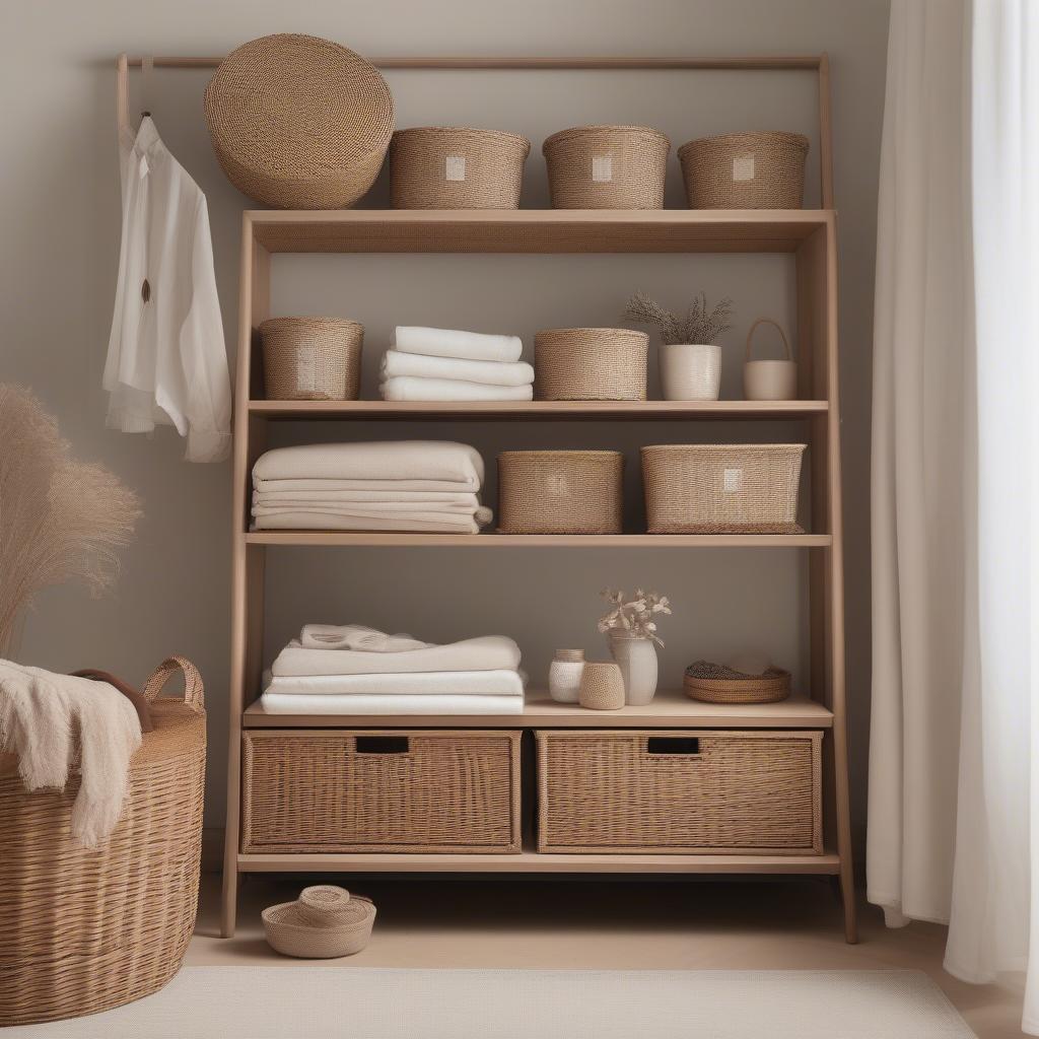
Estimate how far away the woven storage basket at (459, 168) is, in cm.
271.3
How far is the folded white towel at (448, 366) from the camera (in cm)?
266.0
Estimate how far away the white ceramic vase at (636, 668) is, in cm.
268.9
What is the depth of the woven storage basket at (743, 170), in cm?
272.9
